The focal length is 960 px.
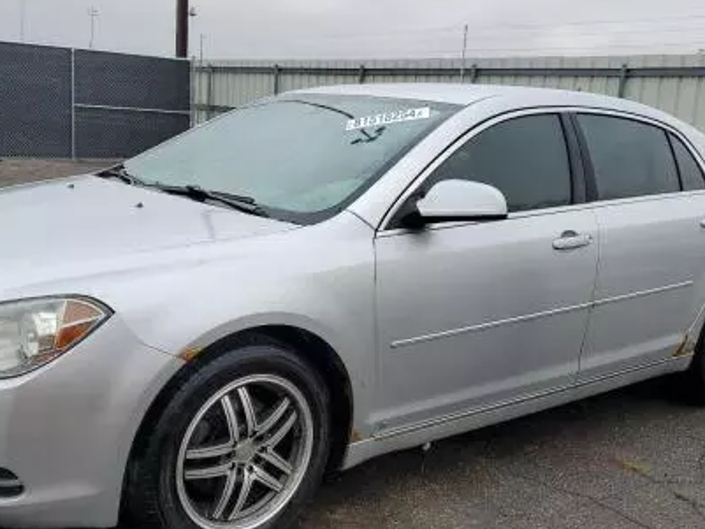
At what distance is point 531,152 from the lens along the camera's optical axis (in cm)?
408

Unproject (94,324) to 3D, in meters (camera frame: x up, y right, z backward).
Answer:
(-0.17, -0.73, -2.68)

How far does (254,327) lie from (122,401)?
491 mm

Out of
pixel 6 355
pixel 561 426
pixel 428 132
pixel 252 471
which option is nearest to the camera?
pixel 6 355

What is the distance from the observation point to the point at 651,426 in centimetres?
474

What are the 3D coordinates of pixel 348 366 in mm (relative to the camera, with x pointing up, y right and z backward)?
(-349, -12, -3258)

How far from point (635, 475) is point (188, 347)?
7.28 ft

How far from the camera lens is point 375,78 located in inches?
705

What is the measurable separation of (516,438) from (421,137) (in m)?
1.56

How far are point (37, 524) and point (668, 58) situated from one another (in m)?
12.8

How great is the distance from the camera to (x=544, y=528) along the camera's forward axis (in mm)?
3505

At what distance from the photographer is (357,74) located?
1824 centimetres

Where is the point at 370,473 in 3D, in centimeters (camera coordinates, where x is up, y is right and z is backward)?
(-86, 7, -390)

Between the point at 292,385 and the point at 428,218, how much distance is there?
774 millimetres

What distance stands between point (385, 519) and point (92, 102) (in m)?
17.7

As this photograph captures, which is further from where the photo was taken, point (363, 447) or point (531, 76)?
point (531, 76)

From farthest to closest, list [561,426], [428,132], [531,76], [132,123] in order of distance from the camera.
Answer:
[132,123] > [531,76] > [561,426] > [428,132]

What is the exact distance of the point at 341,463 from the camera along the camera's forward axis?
3.41m

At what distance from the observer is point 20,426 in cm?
259

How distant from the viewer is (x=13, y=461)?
2.61m

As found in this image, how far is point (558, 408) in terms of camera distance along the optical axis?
193 inches

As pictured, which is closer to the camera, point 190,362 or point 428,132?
point 190,362

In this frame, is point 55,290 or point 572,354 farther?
point 572,354
